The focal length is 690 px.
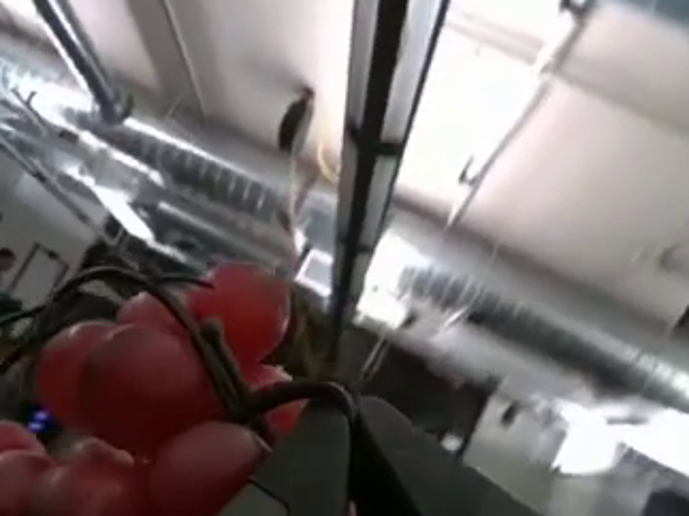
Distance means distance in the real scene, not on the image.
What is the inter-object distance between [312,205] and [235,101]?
0.867 metres

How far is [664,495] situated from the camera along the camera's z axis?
197.04 inches

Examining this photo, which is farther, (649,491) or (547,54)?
(649,491)

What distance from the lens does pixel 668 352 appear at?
458.7 centimetres

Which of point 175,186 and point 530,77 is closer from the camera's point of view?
point 530,77

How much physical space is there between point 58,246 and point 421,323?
3.025 m

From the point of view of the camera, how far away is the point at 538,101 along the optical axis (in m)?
3.332

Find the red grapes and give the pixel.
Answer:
(126, 412)

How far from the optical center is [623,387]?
4909mm

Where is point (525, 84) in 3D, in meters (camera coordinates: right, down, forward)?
(0.802, -0.773, 3.252)

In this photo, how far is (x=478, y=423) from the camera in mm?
5371

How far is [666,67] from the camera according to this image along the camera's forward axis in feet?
9.451

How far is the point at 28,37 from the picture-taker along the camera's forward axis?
486.8 cm

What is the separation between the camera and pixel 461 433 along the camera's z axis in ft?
17.649

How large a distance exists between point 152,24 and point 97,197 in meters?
1.949

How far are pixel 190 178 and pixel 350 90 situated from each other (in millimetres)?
3421

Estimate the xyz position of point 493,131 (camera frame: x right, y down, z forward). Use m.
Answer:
(0.750, -0.640, 3.672)

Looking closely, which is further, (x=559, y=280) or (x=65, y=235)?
(x=65, y=235)
